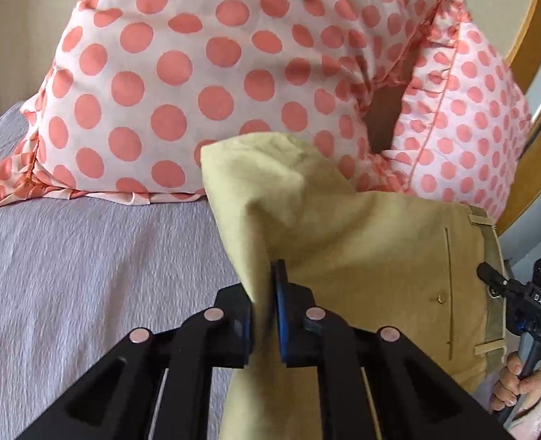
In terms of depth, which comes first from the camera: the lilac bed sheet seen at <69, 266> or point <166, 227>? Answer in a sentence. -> Comparing how far the lilac bed sheet seen at <69, 266> and point <166, 227> are from the camera, the nearer is the lilac bed sheet seen at <69, 266>.
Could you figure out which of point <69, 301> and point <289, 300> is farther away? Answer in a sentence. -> Of the pair point <69, 301> and point <289, 300>, the one farther out is point <69, 301>.
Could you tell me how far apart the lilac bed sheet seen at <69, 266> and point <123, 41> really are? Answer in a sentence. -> The lilac bed sheet seen at <69, 266> and point <123, 41> sit about 7.0 inches from each other.
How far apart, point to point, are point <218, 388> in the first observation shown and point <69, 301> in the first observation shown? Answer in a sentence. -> The distance of point <218, 388> in the first observation shown from point <69, 301> in the first observation shown is about 4.7 inches.
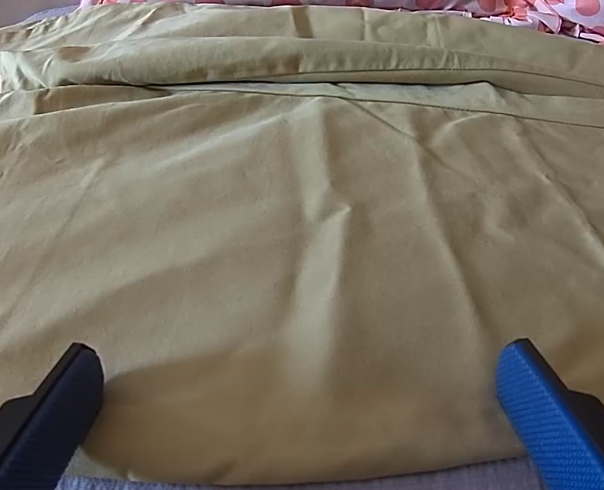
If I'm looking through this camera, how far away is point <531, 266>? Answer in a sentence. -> In this image, the depth of point <531, 266> is roughly 5.8 inches.
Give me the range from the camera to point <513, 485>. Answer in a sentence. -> The z-distance from the camera to point <513, 485> is 3.6 inches.
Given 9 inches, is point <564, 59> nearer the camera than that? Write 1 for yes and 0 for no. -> 0
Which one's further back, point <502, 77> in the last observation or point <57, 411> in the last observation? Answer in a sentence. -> Checking point <502, 77> in the last observation against point <57, 411> in the last observation, the farther from the camera turns out to be point <502, 77> in the last observation.
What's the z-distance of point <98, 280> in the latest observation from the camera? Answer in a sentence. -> The distance from the camera to point <98, 280> in the latest observation is 5.5 inches.
